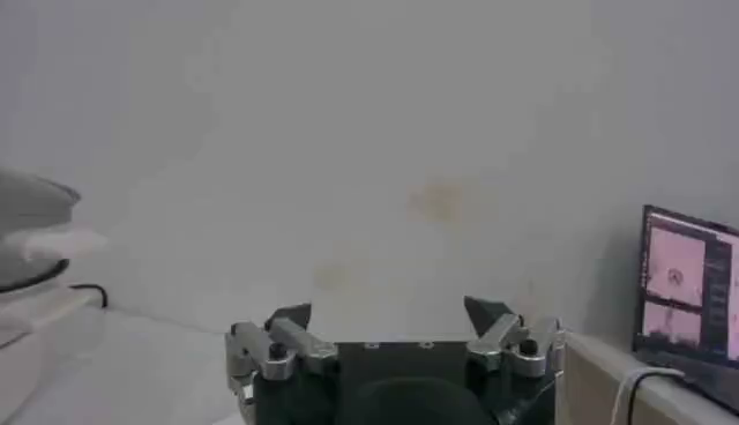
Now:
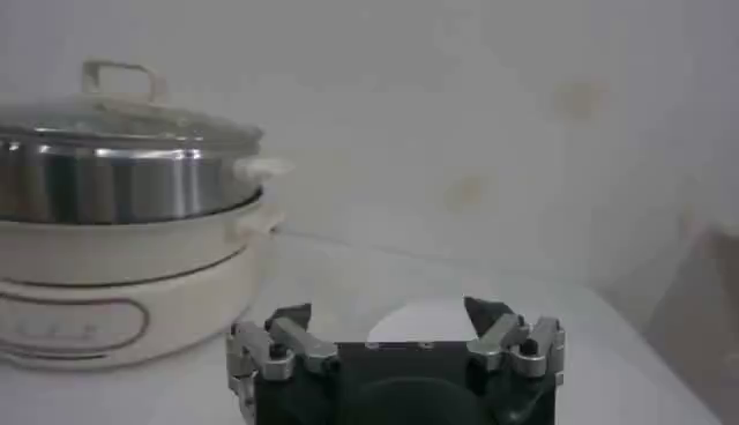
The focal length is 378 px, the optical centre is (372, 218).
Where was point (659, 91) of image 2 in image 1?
[507, 203]
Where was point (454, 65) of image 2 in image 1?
[328, 153]
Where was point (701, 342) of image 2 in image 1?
out of view
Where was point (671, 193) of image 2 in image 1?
[517, 295]
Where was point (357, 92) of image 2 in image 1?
[226, 165]
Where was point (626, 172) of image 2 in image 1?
[480, 273]
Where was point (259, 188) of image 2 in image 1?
[62, 262]
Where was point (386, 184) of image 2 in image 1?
[247, 264]
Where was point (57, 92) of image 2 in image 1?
out of view
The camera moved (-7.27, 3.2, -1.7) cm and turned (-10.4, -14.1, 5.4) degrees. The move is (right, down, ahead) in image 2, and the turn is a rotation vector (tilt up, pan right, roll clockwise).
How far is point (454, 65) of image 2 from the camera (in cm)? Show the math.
Same point in image 1: (328, 153)
Lens distortion: small
Without the rotation = (328, 153) rotated by (10.4, 14.1, -5.4) degrees = (412, 79)
Parallax in x = 412 - 454 = -42 px
Pixels from centre = 412 - 372 = 40 px
Depth = (focal length × move right - pixels from centre × move ahead) / parallax = (378 × (-7.27) - 40 × (-1.7)) / (-42) = (-2748.06 - (-68)) / (-42) = -2680.06 / (-42) = 63.8 cm
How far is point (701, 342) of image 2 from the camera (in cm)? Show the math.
Same point in image 1: out of view, so can't triangulate
Depth ≈ 67.1 cm
